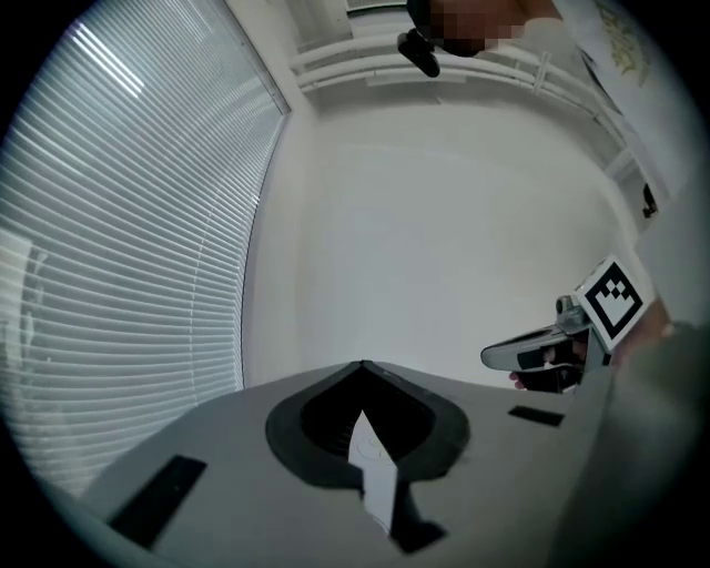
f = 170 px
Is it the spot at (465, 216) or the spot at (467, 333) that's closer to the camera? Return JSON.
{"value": "spot at (467, 333)"}
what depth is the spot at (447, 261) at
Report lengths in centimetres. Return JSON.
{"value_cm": 63.0}
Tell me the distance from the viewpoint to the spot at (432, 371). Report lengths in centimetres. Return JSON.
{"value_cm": 56.0}
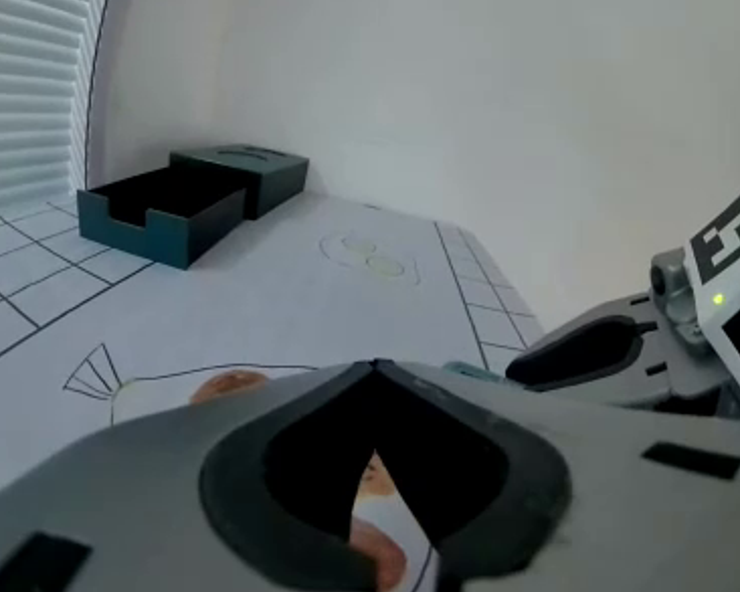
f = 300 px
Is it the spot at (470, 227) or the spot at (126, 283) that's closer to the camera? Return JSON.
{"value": "spot at (126, 283)"}
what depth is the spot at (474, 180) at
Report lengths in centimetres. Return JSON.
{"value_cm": 55.3}
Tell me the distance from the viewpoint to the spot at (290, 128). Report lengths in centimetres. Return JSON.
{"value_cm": 52.6}
